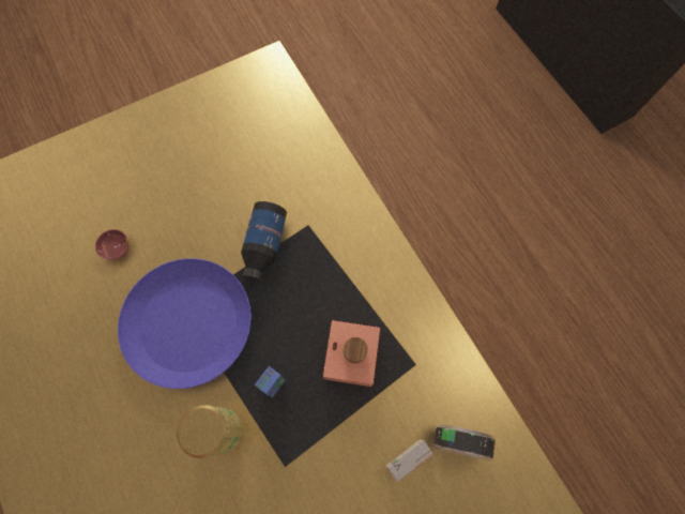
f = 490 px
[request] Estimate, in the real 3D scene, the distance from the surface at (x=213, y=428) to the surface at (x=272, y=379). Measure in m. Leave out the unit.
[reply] 0.10
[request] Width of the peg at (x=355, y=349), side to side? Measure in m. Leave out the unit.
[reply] 0.04
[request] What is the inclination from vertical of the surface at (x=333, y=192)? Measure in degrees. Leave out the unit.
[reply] 90
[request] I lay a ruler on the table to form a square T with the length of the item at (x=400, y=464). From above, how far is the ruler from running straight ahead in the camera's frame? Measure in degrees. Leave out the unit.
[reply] 34
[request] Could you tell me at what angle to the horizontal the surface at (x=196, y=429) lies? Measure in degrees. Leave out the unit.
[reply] 0
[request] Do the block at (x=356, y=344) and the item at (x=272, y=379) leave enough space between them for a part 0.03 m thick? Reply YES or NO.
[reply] YES
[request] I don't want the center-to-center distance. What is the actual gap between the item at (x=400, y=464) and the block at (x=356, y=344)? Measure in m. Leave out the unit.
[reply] 0.11
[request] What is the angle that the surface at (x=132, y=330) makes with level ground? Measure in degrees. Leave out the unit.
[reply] 35
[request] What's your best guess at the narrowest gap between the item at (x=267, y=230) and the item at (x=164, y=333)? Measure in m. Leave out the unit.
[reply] 0.01
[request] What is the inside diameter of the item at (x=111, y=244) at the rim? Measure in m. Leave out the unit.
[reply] 0.05
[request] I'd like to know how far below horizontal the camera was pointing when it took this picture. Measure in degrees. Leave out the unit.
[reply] 71
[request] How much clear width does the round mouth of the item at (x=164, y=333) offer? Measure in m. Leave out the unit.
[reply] 0.21
